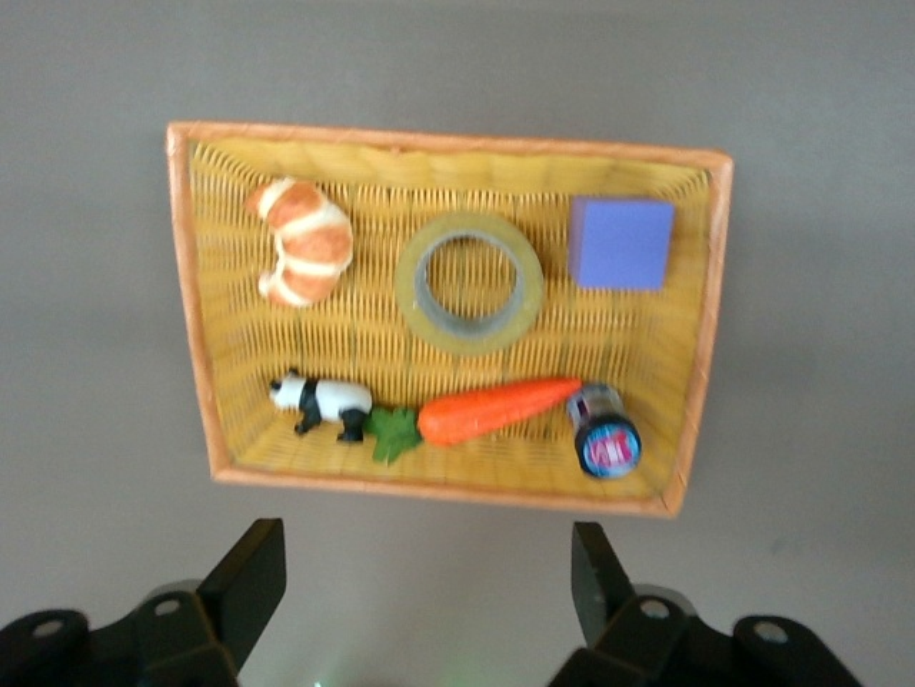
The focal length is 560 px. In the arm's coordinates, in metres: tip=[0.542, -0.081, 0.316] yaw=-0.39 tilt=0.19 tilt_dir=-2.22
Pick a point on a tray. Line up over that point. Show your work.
Tray: pixel (445, 139)
Where the gripper would land: (467, 328)
Error right in the image: about -0.012 m
Error up in the image: about 0.140 m
Image right, in the arm's axes = (cos(yaw), sin(yaw)) = (cos(-0.39), sin(-0.39)) = (0.925, -0.380)
Image up, in the arm's axes = (-sin(yaw), cos(yaw)) = (0.380, 0.925)
Move = error right * image right + error up * image up = -0.012 * (0.925, -0.380) + 0.140 * (0.380, 0.925) = (0.042, 0.134) m
New position = tip + move = (0.542, -0.081) + (0.042, 0.134) = (0.584, 0.053) m
Length of the move = sqrt(0.042^2 + 0.134^2) = 0.140 m
Lined up to begin with (within 0.02 m)? 0.140 >= 0.02, so no
